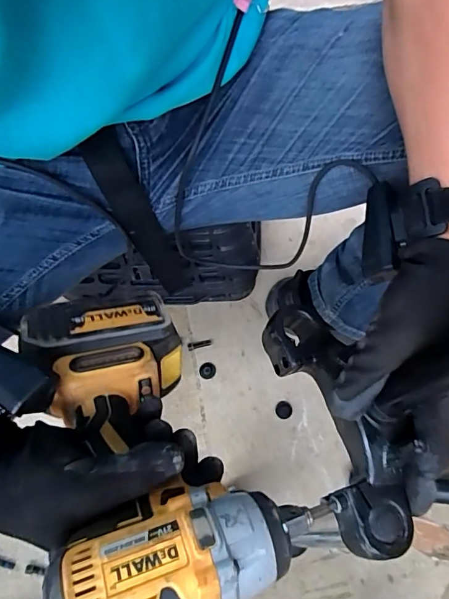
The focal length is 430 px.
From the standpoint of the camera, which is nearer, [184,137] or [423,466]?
[423,466]

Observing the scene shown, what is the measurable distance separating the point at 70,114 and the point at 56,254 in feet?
0.520

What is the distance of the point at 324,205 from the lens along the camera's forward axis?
0.405 meters

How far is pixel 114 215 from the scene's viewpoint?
1.285 feet

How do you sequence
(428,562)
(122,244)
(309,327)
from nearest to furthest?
(309,327) < (122,244) < (428,562)

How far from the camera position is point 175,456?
0.258 m

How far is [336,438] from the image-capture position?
60.5 cm

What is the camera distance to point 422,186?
264 mm

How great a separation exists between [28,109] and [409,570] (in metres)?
0.648

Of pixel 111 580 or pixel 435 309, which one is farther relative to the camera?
pixel 435 309

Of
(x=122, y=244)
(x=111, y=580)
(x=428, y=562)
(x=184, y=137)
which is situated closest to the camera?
(x=111, y=580)

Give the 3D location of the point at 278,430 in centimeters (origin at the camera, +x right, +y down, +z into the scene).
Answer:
(7.9, 18.7, 60.8)

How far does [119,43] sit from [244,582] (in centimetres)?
29.1

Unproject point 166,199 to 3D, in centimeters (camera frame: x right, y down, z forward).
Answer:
(-5.1, -9.0, 39.8)

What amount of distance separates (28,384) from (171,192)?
0.677 ft

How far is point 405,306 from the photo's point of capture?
254 mm

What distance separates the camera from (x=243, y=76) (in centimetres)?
36.7

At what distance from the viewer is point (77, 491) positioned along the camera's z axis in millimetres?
236

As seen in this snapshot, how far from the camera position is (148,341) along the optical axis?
349 millimetres

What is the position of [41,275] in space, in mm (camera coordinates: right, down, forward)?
(-162, -20, 397)

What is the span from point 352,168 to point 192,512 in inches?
11.24

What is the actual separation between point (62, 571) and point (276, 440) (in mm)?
432
